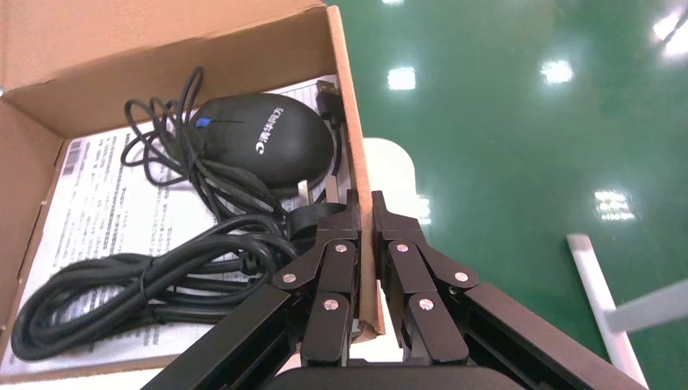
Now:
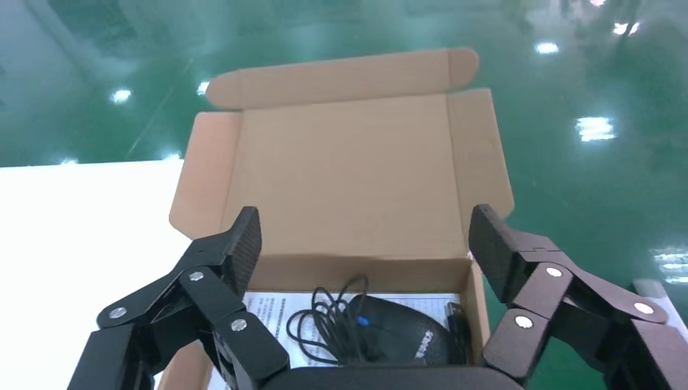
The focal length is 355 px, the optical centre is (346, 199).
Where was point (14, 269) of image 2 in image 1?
out of view
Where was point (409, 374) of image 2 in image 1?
on the gripper
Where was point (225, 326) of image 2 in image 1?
on the gripper
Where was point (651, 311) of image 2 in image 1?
on the gripper
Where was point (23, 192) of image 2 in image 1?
out of view
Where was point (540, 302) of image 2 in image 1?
on the gripper
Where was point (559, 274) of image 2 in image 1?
on the gripper
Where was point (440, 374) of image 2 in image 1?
on the gripper
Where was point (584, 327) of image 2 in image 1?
on the gripper
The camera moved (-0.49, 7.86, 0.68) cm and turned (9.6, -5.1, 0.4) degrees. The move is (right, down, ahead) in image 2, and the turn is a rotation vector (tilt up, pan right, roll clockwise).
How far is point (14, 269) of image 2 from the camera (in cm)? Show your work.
Match in image 1: out of view, so can't triangulate
Estimated depth ≈ 42.6 cm
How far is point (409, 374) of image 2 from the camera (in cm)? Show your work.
Match in image 1: it moves with the camera, so can't triangulate
Estimated depth ≈ 6.7 cm
